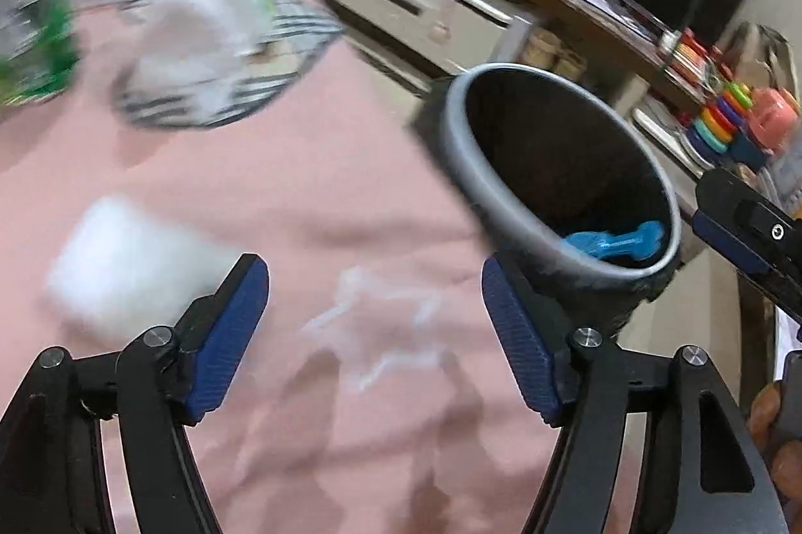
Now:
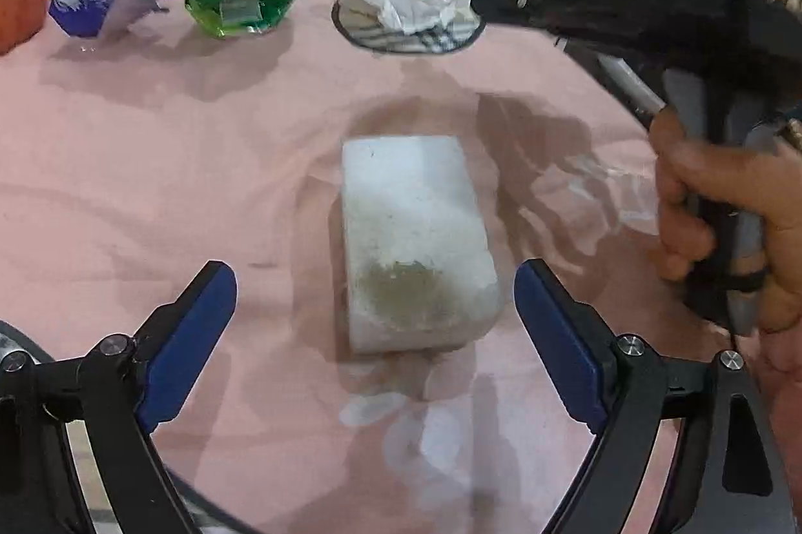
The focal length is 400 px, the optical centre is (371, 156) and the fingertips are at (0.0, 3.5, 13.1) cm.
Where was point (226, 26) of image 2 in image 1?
[16, 94]
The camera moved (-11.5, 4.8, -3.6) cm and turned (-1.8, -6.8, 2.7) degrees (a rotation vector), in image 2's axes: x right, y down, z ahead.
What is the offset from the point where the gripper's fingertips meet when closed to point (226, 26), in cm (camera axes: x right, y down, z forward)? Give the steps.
Same point in image 1: (16, 94)
Lens distortion: too large to triangulate
Depth by eye: about 23.4 cm
Right of the camera: about -9.2 cm
Down from the camera: about -8.3 cm
Offset = (right, down, depth) - fingertips = (-9.2, -8.3, 23.4) - (0.0, 3.5, 13.1) = (-9.2, -11.8, 10.3) cm
Between the fingers? no
